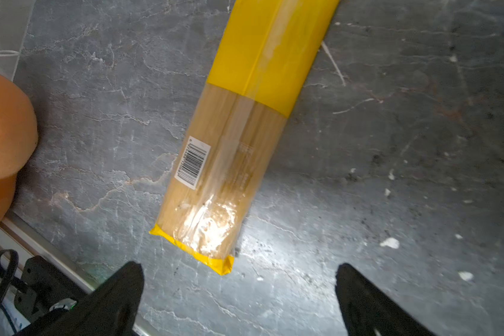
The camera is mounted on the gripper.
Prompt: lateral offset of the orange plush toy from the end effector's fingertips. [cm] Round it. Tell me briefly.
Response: Estimate: 24 cm to the left.

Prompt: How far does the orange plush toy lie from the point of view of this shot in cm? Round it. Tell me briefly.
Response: 21 cm from the camera.

